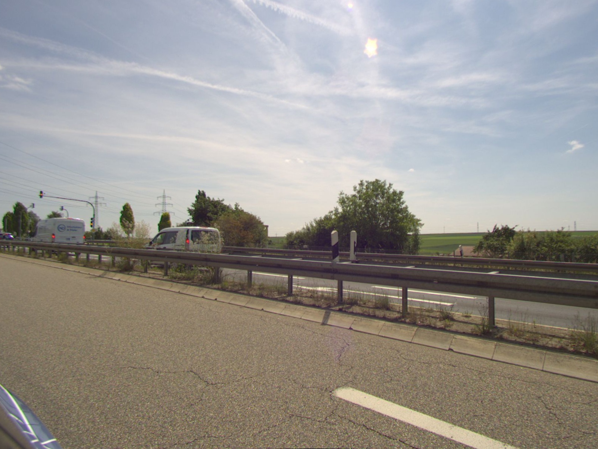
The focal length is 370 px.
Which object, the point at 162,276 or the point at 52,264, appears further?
the point at 52,264

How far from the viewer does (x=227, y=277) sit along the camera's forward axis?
9587 millimetres

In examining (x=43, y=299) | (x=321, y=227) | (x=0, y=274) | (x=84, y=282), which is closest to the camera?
(x=43, y=299)

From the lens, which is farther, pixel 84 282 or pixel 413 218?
pixel 413 218

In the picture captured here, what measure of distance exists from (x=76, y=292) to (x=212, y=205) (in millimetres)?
31453

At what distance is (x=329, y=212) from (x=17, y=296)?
1413 inches

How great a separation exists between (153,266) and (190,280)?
12.5 ft

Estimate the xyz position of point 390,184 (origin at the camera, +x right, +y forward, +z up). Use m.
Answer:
(9.95, 40.05, 4.18)

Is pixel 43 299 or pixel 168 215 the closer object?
pixel 43 299

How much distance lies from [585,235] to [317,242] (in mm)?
28895

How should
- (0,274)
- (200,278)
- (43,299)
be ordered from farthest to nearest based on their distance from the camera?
(0,274) → (200,278) → (43,299)

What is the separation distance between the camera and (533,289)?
4438mm

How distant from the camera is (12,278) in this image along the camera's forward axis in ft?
39.4

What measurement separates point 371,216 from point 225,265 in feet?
103

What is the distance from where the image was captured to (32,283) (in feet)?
36.4

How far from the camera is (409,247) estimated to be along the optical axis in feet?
124

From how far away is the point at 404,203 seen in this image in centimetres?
3955

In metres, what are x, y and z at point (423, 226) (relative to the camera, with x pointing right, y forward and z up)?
(14.44, 42.48, -0.17)

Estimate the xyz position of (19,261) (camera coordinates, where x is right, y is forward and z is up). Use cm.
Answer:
(-1426, 1966, -184)

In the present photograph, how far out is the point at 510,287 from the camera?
4678mm

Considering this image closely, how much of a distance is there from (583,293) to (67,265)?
1671cm

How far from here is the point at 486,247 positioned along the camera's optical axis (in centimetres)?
4220

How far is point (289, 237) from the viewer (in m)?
52.1
